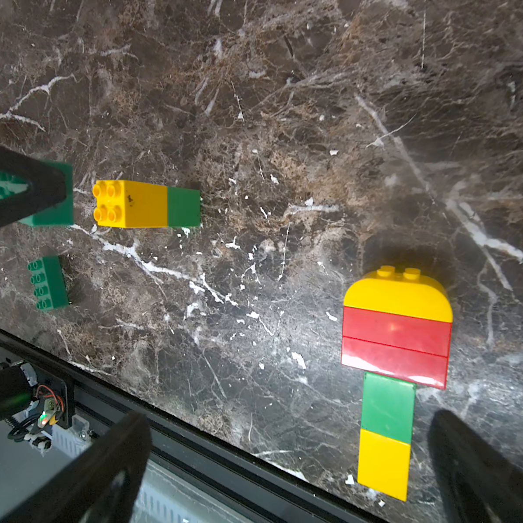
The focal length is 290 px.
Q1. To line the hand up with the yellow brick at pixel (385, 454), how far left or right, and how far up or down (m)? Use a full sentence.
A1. Relative to where the gripper currently aims, the yellow brick at pixel (385, 454) lies 0.062 meters to the right and 0.105 meters down.

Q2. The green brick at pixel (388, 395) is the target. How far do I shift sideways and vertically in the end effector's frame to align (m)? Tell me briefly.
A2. Go 0.062 meters to the right and 0.068 meters down.

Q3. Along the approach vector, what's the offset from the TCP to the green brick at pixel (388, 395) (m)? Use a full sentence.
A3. Depth-wise, along the approach, the green brick at pixel (388, 395) lies in front of the fingers by 0.070 meters.

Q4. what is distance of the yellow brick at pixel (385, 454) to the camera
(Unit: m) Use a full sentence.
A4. The photo places the yellow brick at pixel (385, 454) at a depth of 0.192 meters.

